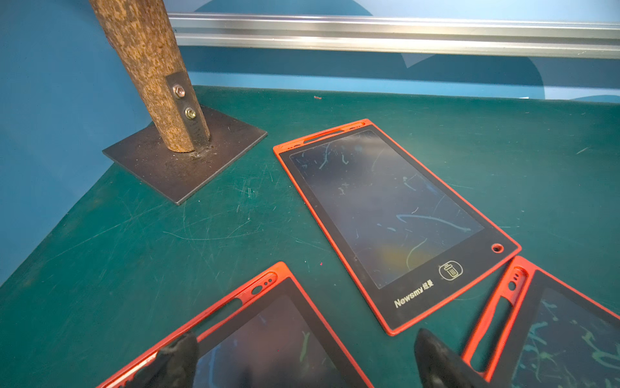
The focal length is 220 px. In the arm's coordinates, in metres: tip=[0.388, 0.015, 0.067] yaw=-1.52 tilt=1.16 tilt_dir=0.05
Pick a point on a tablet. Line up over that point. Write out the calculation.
Tablet: at (268, 336)
Spot straight below the gripper: (306, 354)
Error right in the image ≈ -0.026 m
Error up in the image ≈ 0.010 m
Image right, in the arm's axes = (cos(yaw), sin(yaw)) = (cos(-1.52), sin(-1.52)) = (0.051, -0.999)
Image up, in the arm's axes = (-sin(yaw), cos(yaw)) = (0.999, 0.051)
Move = error right × image right + error up × image up = -0.026 × (0.051, -0.999) + 0.010 × (0.999, 0.051) = (0.009, 0.026) m
Goal = tip + move = (0.388, 0.015) + (0.009, 0.026) = (0.397, 0.041) m
Distance to move = √(0.009² + 0.026²) = 0.028 m
Lined up already (within 0.02 m)? 0.028 ≥ 0.02, so no
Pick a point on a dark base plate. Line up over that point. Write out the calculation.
Dark base plate: at (181, 160)
Spot straight below the gripper: (306, 354)
Error right in the image ≈ -0.143 m
Error up in the image ≈ 0.176 m
Image right, in the arm's axes = (cos(yaw), sin(yaw)) = (cos(-1.52), sin(-1.52)) = (0.051, -0.999)
Image up, in the arm's axes = (-sin(yaw), cos(yaw)) = (0.999, 0.051)
Move = error right × image right + error up × image up = -0.143 × (0.051, -0.999) + 0.176 × (0.999, 0.051) = (0.169, 0.152) m
Goal = tip + move = (0.388, 0.015) + (0.169, 0.152) = (0.557, 0.167) m
Distance to move = √(0.169² + 0.152²) = 0.227 m
Lined up already (within 0.02 m)? 0.227 ≥ 0.02, so no
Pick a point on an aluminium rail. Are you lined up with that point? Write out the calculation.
Aluminium rail: at (402, 33)
Spot straight below the gripper: (306, 354)
Error right in the image ≈ 0.123 m
Error up in the image ≈ 0.313 m
Image right, in the arm's axes = (cos(yaw), sin(yaw)) = (cos(-1.52), sin(-1.52)) = (0.051, -0.999)
Image up, in the arm's axes = (-sin(yaw), cos(yaw)) = (0.999, 0.051)
Move = error right × image right + error up × image up = 0.123 × (0.051, -0.999) + 0.313 × (0.999, 0.051) = (0.319, -0.107) m
Goal = tip + move = (0.388, 0.015) + (0.319, -0.107) = (0.707, -0.092) m
Distance to move = √(0.319² + (-0.107)²) = 0.336 m
Lined up (within 0.02 m)? 0.336 ≥ 0.02, so no
